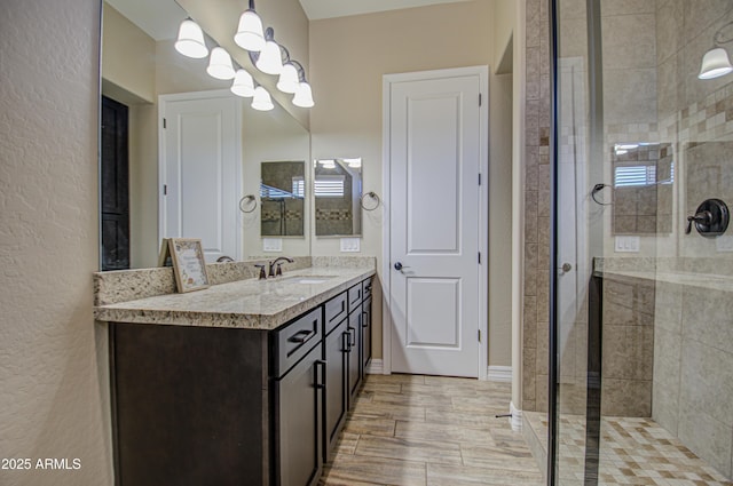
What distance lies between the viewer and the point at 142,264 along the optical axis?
122cm

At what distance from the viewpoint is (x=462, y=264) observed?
2553mm

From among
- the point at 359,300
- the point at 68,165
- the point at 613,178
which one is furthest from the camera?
the point at 359,300

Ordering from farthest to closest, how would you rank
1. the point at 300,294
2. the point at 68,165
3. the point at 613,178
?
1. the point at 613,178
2. the point at 300,294
3. the point at 68,165

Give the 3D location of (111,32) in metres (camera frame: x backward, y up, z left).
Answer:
(-1.07, 0.73, 0.88)

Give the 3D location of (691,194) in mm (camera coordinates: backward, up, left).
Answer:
(-1493, 231, -1561)

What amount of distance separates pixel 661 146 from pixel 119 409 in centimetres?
264

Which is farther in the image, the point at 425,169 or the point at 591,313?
the point at 425,169

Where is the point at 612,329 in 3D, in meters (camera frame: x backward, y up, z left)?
(-1.58, -0.44, -1.25)

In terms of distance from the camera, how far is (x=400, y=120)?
2641 mm

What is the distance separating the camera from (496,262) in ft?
8.25

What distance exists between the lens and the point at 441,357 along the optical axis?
259cm

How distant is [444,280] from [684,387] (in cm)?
145

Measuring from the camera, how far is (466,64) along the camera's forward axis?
2.55 metres

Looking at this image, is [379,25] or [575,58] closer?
[575,58]

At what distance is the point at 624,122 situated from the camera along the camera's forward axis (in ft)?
5.37

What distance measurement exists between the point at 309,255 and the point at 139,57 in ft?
5.92

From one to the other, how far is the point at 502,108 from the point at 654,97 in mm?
1002

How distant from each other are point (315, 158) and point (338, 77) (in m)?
0.74

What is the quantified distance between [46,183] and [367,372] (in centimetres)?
235

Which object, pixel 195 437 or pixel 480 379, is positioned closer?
pixel 195 437

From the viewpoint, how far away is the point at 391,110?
2654mm

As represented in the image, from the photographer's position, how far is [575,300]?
1.40 meters
